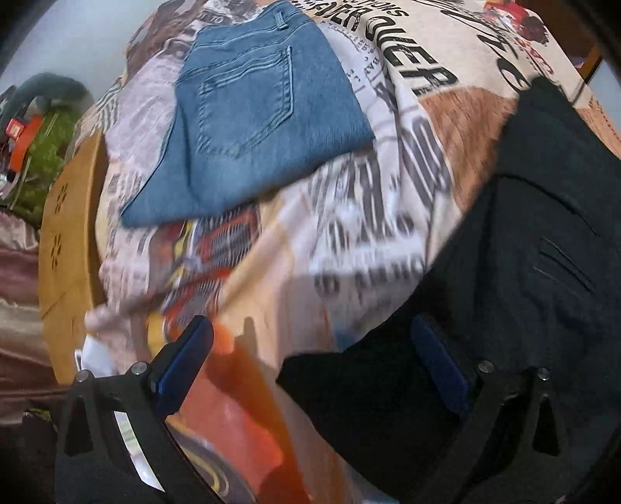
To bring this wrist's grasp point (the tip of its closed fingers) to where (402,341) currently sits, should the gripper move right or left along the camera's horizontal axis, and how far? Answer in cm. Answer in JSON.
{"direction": "right", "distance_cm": 4.6}

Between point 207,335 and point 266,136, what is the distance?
0.495 feet

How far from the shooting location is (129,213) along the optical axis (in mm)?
186

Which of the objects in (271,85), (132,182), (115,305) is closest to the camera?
(115,305)

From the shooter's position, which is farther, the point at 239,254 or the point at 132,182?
the point at 132,182

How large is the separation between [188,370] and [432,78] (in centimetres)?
22.0

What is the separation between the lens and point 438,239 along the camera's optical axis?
0.381 ft

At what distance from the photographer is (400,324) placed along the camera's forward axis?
0.377 feet

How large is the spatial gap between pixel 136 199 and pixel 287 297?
18.4 cm

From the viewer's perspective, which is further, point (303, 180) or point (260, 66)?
point (260, 66)

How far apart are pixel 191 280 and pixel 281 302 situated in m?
0.082

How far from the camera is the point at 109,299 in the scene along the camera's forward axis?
0.158m

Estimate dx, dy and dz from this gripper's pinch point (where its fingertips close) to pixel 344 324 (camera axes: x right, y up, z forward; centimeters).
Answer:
(1.8, -0.6, -0.5)

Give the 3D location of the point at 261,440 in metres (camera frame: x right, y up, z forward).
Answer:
(-0.035, -0.135, 0.126)

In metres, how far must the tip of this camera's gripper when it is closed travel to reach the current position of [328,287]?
0.017

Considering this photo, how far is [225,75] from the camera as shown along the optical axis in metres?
0.205

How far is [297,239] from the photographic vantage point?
6.09 inches

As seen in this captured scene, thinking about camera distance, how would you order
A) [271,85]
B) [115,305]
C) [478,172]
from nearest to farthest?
[478,172]
[115,305]
[271,85]

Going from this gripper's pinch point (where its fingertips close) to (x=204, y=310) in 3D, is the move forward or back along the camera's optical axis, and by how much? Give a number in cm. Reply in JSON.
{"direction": "forward", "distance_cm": 3.3}

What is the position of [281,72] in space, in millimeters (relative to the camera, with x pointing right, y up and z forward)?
(-30, 171, 181)

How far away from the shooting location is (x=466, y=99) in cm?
11.8

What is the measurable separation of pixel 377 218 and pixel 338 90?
4.07 inches

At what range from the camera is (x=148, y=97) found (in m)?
0.229

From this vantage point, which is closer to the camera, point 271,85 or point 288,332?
point 288,332

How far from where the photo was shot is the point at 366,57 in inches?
6.45

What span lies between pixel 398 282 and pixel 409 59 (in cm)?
16.5

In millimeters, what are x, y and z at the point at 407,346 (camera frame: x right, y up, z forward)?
(47, -48, 104)
